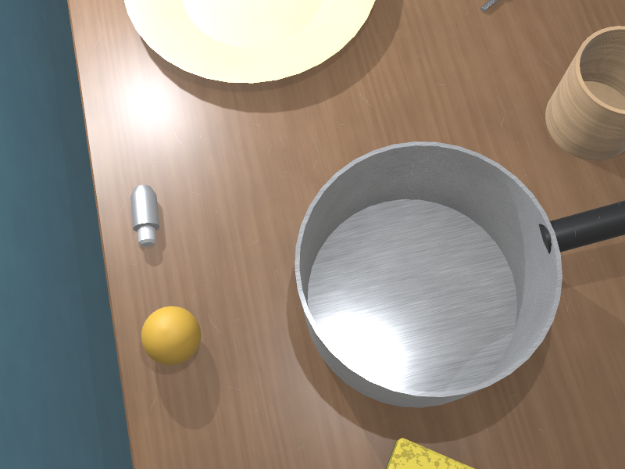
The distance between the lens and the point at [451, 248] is 21.6 in.
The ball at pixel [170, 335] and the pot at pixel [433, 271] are 8.0 in apart.
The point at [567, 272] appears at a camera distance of 21.4 in.
